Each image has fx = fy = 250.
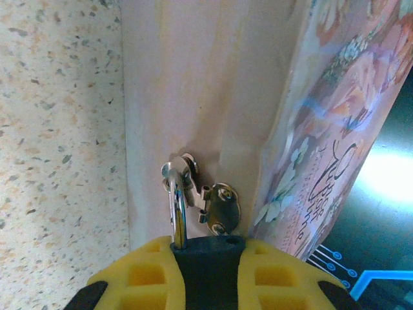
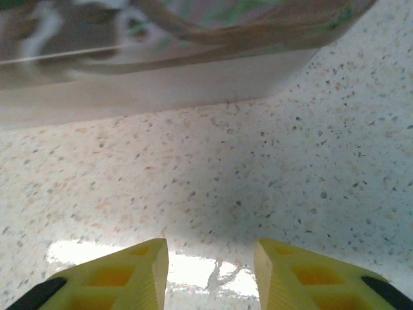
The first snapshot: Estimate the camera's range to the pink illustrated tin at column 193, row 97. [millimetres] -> About 87 mm
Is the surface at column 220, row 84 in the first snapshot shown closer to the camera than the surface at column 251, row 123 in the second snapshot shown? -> Yes
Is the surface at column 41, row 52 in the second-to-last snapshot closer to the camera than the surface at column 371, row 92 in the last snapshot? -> Yes
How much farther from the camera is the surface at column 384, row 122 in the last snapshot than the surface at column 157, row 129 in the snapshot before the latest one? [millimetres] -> 26 mm
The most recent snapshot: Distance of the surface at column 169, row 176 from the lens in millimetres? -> About 142 mm
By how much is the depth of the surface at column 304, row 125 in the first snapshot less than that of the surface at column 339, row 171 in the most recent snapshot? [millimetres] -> 54 mm
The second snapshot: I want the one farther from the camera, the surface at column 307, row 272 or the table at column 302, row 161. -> The table at column 302, row 161
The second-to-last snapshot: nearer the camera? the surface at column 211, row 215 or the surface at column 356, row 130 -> The surface at column 211, row 215
